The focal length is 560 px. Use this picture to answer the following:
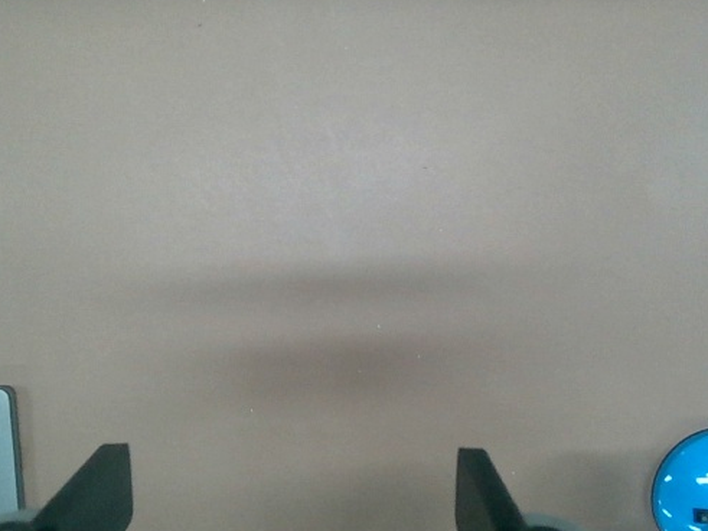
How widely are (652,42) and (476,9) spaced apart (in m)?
0.175

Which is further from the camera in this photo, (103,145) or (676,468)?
(676,468)

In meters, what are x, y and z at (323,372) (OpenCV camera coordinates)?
(-0.030, 0.105, 0.547)

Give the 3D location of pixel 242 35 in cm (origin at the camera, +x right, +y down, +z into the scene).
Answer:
(-10.5, -21.7, 51.7)

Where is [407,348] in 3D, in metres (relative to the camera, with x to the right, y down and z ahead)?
(0.052, 0.081, 0.550)

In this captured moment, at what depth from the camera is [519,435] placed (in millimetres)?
564

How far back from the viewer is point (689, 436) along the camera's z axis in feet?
1.885

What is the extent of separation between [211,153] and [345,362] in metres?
0.239

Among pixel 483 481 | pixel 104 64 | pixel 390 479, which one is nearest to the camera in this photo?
pixel 483 481

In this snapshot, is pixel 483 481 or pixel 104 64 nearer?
pixel 483 481

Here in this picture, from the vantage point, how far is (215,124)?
522mm

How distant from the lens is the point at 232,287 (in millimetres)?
535

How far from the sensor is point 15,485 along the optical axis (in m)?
0.529

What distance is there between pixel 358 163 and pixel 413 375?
0.213 metres

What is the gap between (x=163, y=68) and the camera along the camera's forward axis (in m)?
0.515

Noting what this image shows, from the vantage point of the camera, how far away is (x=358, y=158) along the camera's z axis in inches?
20.97

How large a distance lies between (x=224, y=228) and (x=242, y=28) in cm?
18.9

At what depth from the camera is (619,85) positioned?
21.34 inches

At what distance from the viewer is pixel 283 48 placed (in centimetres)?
52.0

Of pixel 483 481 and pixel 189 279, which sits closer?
pixel 483 481

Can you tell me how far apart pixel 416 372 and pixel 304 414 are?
11.7 centimetres

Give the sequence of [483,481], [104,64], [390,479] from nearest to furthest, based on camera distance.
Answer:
[483,481] < [104,64] < [390,479]

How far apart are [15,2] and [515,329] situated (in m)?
0.569
